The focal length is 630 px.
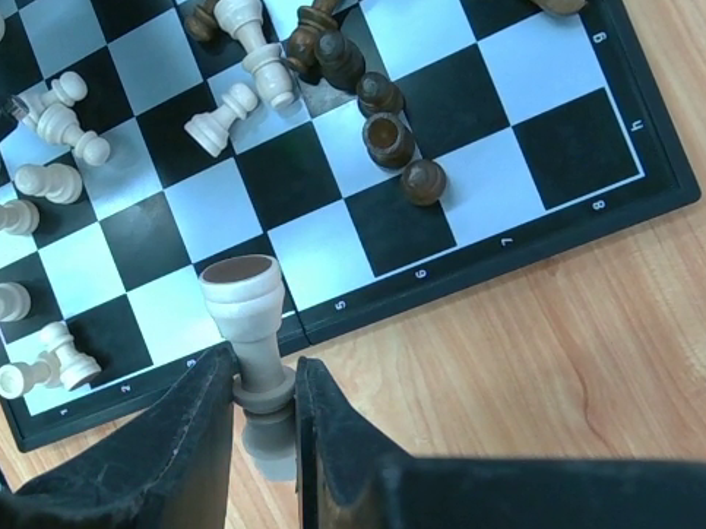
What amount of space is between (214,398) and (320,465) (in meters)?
0.035

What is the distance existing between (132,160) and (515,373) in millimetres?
171

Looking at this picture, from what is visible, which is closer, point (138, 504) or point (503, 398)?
point (138, 504)

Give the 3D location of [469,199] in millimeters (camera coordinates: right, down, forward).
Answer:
(40, -23, 228)

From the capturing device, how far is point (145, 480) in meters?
0.072

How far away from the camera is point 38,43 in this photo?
25.0 cm

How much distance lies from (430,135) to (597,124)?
0.055 meters

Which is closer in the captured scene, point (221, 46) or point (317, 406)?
point (317, 406)

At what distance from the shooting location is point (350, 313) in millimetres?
235

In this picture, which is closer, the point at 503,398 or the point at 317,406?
the point at 317,406

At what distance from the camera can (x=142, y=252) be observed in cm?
24.6

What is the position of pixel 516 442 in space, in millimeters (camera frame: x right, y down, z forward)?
(62, 68, 243)

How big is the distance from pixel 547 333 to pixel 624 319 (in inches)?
1.06

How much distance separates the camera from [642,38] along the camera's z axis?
0.766 feet

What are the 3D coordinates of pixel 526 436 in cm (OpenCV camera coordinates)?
(6.5, 6.5, 24.3)

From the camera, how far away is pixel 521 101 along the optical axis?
0.735 feet

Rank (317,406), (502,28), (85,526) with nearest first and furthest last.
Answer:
(85,526), (317,406), (502,28)

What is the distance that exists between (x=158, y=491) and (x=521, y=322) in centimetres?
19.4

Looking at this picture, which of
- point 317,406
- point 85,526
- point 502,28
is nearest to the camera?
point 85,526

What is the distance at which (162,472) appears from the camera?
0.245 feet

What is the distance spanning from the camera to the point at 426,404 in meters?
0.248

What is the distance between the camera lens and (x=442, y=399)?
0.247 m
